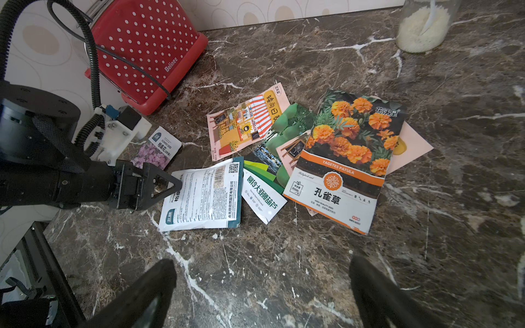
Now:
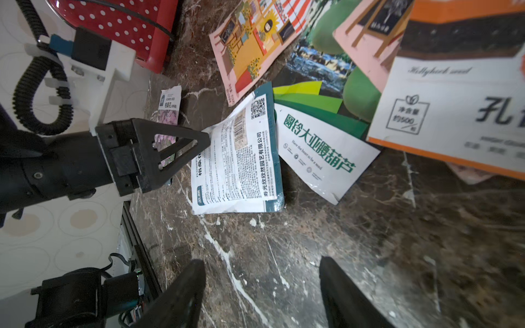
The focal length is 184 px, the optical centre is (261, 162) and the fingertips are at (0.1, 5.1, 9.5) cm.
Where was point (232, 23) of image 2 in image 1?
[224, 115]
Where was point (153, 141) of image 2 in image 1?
[154, 178]
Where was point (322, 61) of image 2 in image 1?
[270, 156]
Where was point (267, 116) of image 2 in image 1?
[238, 173]
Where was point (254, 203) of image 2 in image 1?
[219, 222]
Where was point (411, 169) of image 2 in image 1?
[297, 210]
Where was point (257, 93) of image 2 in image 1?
[234, 159]
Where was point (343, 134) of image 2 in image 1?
[274, 191]
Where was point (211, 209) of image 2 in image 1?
[180, 227]
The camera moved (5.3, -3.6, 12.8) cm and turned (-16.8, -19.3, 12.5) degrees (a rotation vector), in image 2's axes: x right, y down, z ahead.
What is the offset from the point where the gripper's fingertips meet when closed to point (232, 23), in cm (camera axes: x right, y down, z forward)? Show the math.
In image 1: (224, 115)
Lens distortion: small
With the camera's turn undone = (224, 115) rotated by (16.8, 19.3, -12.5) degrees = (269, 56)
Parallax in x = 269 - 232 = 37 px
Pixels from centre = 269 - 261 = 8 px
Depth = (focal length · move right - pixels from centre · move ahead) / parallax = (184 · 5.3 - 8 · 12.8) / 37 = (975.2 - 102.4) / 37 = 872.8 / 37 = 23.6 cm
Right of the camera ≈ -3.8 cm
Down from the camera ≈ -16.8 cm
Offset = (right, down, depth) - fingertips = (-3.8, -16.8, 23.6) - (0.1, 5.1, 9.5) = (-3.9, -21.9, 14.1) cm
Between the fingers? no
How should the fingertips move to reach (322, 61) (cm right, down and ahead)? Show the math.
In image 1: (270, 156)
Lens distortion: small, but non-square pixels can throw off triangulation
Depth by eye ≈ 13.7 cm
Right of the camera ≈ 4.5 cm
Down from the camera ≈ -7.1 cm
Offset = (right, down, depth) - fingertips = (4.5, -7.1, 13.7) - (0.1, 5.1, 9.5) = (4.4, -12.2, 4.2) cm
Between the fingers? no
